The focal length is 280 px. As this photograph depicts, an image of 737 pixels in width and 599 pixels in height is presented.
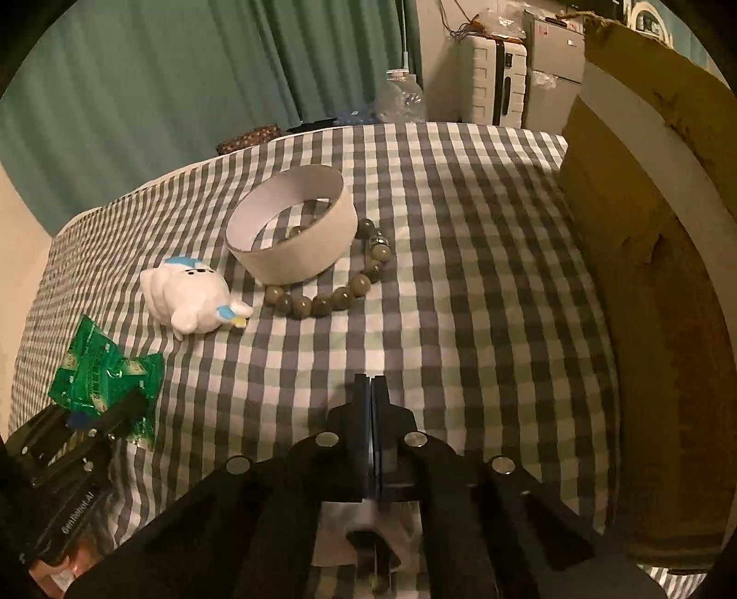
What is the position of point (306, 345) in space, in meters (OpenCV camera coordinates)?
(-0.033, 0.019, 0.148)

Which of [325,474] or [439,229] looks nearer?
[325,474]

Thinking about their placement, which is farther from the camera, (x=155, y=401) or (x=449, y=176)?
(x=449, y=176)

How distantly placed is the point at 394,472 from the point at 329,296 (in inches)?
4.15

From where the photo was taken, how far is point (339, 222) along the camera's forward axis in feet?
0.494

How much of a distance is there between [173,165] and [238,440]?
3.742 ft

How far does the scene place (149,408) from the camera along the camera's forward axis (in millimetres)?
135

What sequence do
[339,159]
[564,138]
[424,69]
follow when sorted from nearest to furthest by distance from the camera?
1. [564,138]
2. [339,159]
3. [424,69]

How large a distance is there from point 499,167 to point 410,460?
21.6 cm

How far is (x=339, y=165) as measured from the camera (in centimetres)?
21.2

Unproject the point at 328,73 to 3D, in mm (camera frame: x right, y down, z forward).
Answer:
(-244, -1459, 1291)

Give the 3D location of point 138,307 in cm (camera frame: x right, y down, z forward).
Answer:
(-19.5, -0.2, 18.4)

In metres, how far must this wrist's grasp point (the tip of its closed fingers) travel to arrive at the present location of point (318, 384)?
0.026

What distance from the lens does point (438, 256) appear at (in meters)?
0.159

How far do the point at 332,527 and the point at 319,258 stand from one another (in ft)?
0.451

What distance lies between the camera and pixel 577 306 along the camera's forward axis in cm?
12.8

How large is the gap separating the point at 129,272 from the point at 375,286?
0.802 feet

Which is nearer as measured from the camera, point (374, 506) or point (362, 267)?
point (374, 506)

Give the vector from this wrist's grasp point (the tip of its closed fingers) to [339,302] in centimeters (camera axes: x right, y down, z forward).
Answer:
(-1.6, -4.1, 2.3)

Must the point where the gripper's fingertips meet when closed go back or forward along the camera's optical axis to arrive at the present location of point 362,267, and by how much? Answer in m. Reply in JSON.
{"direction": "forward", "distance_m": 0.036}

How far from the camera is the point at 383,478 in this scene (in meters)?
0.068

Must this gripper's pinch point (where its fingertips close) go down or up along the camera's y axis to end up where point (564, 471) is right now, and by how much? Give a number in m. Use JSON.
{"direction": "down", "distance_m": 0.037}

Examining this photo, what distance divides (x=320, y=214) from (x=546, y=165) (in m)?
0.193

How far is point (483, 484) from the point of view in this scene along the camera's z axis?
0.060 m

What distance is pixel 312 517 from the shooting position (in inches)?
1.97

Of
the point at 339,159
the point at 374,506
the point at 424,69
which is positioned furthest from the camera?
the point at 424,69

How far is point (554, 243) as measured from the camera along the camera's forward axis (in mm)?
150
